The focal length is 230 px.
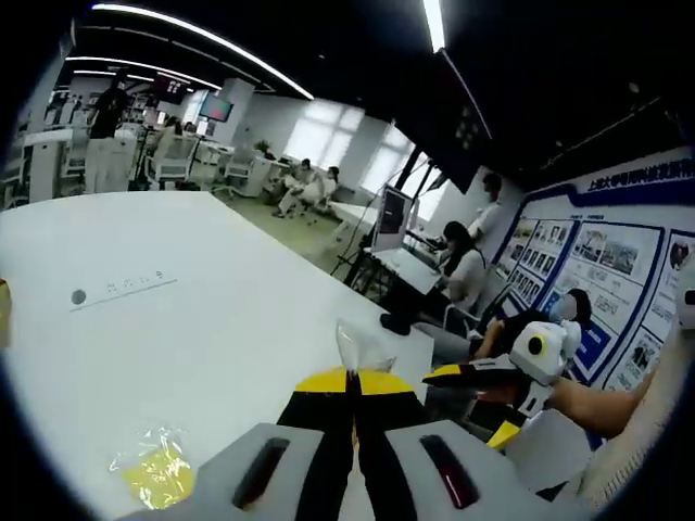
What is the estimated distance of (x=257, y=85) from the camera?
4855 mm

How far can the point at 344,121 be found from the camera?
4.651 meters

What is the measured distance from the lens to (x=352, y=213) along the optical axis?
6.993 ft

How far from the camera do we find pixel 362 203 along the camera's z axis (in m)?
4.810

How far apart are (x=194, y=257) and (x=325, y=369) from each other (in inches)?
16.61

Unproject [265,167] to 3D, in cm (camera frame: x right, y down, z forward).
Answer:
(-162.1, -174.1, 386.0)

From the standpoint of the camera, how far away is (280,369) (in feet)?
1.148

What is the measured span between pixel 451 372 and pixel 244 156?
13.334 feet

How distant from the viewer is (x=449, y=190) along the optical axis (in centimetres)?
422.6

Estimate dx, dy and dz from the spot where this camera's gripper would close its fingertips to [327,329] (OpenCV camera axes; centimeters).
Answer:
(-5.4, 10.8, 38.6)

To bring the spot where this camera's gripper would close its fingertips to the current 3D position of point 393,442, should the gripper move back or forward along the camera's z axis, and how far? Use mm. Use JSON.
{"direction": "back", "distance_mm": 78}

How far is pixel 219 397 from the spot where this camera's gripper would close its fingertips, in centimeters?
26.4

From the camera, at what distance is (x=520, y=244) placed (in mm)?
2925

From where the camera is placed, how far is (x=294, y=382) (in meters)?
0.339

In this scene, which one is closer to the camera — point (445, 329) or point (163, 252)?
point (163, 252)

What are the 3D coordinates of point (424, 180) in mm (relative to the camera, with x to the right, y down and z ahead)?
(565, -626, 1670)

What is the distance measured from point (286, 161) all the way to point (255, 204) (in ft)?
5.053

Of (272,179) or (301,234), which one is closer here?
(301,234)

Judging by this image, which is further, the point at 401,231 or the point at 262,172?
the point at 262,172

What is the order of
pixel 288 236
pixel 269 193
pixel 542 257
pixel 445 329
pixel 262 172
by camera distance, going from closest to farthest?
pixel 445 329 < pixel 542 257 < pixel 288 236 < pixel 262 172 < pixel 269 193

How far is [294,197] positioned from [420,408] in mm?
3919

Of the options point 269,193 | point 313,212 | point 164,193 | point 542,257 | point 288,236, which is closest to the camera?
point 164,193

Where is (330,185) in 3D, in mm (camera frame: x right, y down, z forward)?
(-378, -1338, 3928)

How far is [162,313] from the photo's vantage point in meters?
0.304

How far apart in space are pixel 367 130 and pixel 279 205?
8.776 ft

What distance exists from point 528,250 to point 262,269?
3385 millimetres

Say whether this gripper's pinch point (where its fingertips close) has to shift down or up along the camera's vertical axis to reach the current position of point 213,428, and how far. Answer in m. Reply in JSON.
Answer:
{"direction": "down", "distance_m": 0.167}
